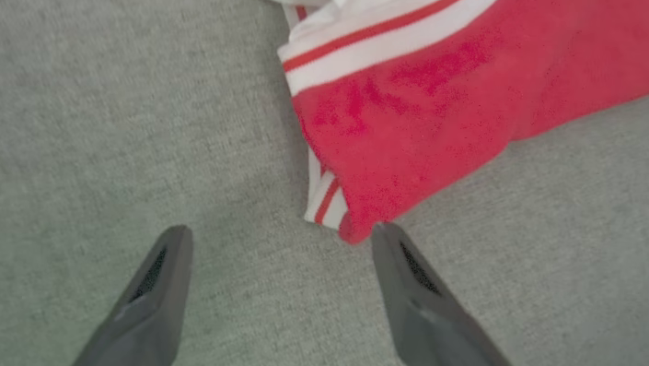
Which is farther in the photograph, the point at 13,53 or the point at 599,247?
the point at 599,247

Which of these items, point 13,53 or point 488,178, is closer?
point 13,53

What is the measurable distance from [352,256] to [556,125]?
11.3 centimetres

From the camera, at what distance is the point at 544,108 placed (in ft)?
0.659

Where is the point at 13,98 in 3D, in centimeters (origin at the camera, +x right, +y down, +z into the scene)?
(-10.4, -2.8, 14.0)

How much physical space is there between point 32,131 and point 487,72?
6.32 inches

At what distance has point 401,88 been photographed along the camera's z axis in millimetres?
161

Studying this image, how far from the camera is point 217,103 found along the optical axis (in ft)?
0.527

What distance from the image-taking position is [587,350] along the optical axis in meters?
0.210

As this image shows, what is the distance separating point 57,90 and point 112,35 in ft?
0.090

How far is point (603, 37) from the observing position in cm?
21.3

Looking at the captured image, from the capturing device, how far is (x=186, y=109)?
0.515 feet

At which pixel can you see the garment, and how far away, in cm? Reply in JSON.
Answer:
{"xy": [398, 154], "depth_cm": 15.6}

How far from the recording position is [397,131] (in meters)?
0.158

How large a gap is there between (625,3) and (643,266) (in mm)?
125

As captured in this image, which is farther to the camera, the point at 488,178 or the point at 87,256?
the point at 488,178

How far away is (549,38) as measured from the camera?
0.187 meters

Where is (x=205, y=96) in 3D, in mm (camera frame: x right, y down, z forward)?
(-43, -32, 160)
